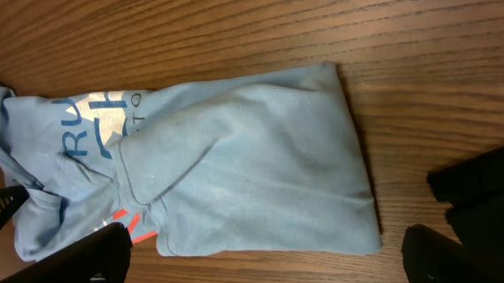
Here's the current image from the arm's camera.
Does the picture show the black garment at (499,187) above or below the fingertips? above
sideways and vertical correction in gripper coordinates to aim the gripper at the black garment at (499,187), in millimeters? right by 154; down by 42
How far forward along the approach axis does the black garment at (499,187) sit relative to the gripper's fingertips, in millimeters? 89
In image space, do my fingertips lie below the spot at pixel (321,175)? yes
